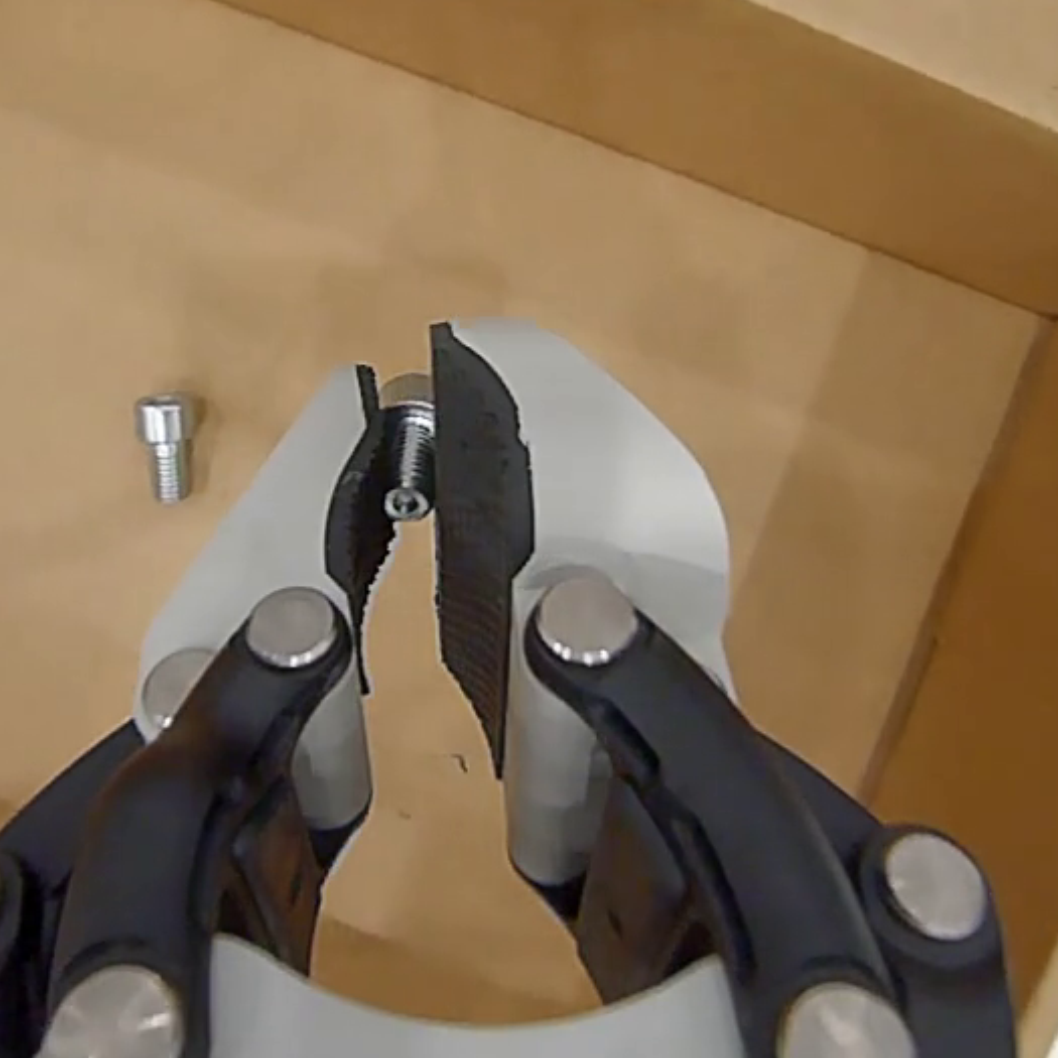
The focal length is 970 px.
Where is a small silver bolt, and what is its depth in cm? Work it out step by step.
Location: (168, 422)
Edges: (167, 393), (167, 502)
Apparent size = 502 - 393 = 109 px
True size ≈ 2.4 cm
Depth = focal length * true size / apparent size = 970 * 2.4 / 109 = 21.4 cm
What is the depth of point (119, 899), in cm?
6.6
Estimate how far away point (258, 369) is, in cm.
20.6
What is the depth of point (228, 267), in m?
0.205
